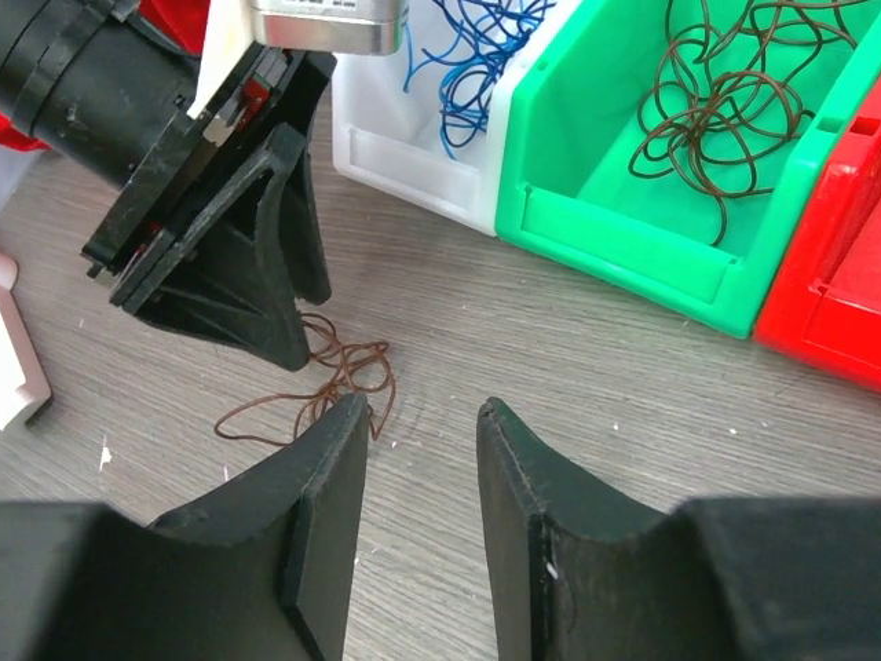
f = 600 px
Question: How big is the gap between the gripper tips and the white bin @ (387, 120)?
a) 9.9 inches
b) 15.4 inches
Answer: a)

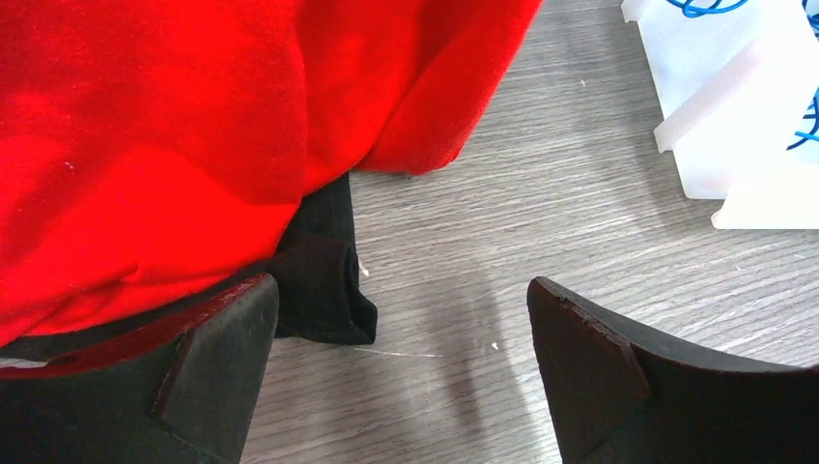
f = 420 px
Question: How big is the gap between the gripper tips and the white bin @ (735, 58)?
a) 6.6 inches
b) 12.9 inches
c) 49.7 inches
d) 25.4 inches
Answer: a)

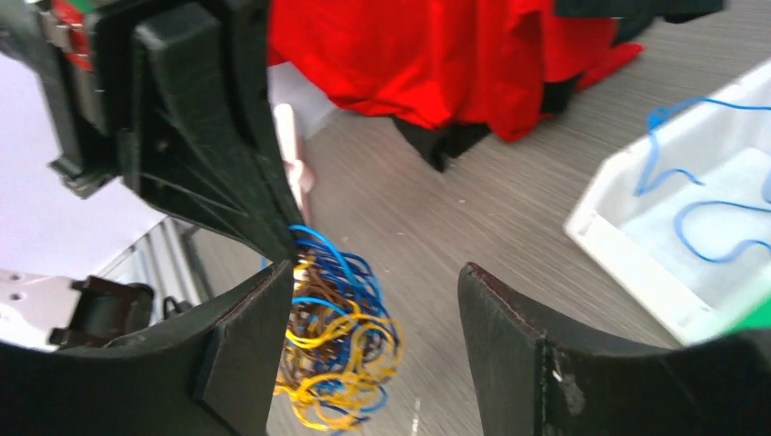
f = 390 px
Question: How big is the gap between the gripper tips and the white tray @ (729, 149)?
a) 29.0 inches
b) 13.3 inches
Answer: b)

